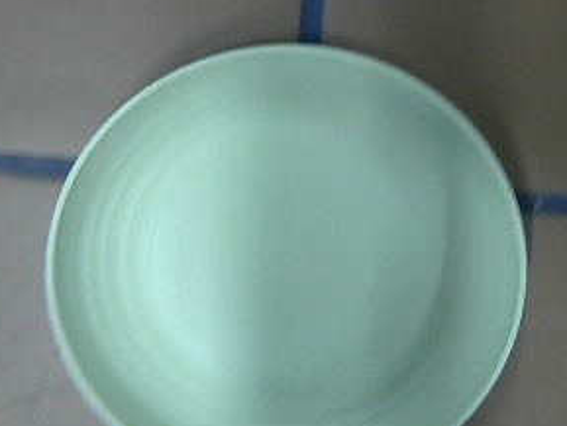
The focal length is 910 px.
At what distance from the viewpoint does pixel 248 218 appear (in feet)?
1.328

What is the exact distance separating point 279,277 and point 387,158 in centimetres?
7.2

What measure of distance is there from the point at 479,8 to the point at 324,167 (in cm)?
9.8

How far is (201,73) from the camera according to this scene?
376 millimetres

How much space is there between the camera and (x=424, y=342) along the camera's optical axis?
1.358 ft

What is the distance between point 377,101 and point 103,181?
121 mm

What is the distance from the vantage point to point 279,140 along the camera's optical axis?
397 millimetres

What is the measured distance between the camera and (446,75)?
1.298 ft

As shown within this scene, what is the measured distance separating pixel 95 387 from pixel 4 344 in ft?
0.168

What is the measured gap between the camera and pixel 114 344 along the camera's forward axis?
1.337 ft

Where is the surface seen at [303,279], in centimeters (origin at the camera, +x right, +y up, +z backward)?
(0.9, -3.0, -41.1)

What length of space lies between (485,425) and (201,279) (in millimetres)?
150

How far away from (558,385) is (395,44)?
178mm

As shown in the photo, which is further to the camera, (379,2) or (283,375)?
(283,375)

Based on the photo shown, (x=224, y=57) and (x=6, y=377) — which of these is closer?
(x=224, y=57)

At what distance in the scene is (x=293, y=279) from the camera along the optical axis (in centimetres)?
41.1

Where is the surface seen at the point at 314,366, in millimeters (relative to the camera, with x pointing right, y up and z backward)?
(15, -69, -418)

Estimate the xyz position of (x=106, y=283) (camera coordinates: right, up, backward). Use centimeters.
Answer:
(-7.5, -3.0, -40.4)

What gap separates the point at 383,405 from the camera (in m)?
0.417

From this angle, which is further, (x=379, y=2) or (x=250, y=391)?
(x=250, y=391)

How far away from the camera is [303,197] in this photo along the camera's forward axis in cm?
40.3
